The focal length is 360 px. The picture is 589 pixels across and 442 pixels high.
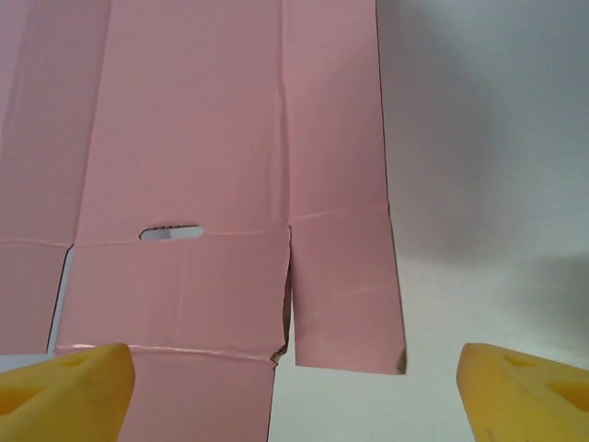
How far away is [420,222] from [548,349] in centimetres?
5.5

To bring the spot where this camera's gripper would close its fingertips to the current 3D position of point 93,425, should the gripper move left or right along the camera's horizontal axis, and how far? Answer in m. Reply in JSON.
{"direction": "left", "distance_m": 0.044}

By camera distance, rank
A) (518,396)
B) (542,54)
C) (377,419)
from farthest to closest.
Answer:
(377,419) > (542,54) > (518,396)

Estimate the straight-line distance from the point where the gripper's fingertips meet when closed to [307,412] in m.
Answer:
0.150

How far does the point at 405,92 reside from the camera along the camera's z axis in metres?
0.133

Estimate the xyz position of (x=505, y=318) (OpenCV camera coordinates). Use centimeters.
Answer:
(6.2, 2.9, 10.5)

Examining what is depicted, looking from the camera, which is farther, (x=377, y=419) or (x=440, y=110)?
(x=377, y=419)

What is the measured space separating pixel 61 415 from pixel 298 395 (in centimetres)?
18.3

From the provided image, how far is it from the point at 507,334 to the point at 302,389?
0.150 metres

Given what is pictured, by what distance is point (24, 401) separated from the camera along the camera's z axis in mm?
71

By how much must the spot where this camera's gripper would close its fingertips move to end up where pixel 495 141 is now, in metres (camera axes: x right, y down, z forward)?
(0.057, -0.059, 0.010)

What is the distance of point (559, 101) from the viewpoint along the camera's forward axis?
0.291 ft

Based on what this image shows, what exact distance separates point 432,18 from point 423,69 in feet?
0.052

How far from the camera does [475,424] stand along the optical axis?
8.7 centimetres

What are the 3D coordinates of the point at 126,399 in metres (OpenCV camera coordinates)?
(-0.043, 0.045, 0.091)

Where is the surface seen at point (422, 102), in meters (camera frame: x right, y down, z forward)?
(0.045, -0.042, 0.126)

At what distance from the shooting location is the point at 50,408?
0.207 ft

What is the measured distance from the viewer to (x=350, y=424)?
7.33 inches

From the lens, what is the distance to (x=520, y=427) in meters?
0.070

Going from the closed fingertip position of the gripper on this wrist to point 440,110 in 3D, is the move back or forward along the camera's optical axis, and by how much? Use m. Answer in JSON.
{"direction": "forward", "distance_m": 0.027}

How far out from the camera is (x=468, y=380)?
9.0 centimetres

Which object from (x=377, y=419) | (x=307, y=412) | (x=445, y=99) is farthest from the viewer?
(x=307, y=412)

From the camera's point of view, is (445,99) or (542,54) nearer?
(542,54)

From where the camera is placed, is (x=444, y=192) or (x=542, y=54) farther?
(x=444, y=192)

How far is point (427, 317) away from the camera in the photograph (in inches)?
5.24

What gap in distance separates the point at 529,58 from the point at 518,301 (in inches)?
2.61
